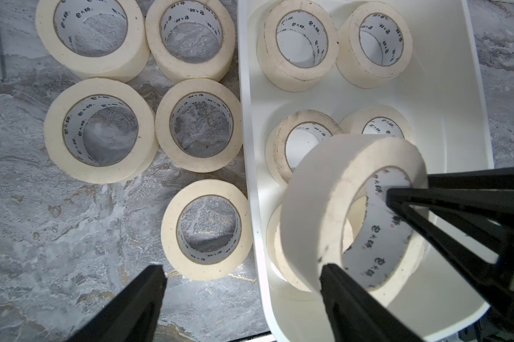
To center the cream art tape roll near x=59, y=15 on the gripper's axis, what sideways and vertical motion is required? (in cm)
21.8 cm to the left; 13.2 cm up
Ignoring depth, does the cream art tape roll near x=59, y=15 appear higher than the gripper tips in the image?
yes
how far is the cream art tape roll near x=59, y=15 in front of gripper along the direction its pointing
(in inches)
8.8 in
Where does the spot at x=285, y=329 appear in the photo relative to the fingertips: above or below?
below
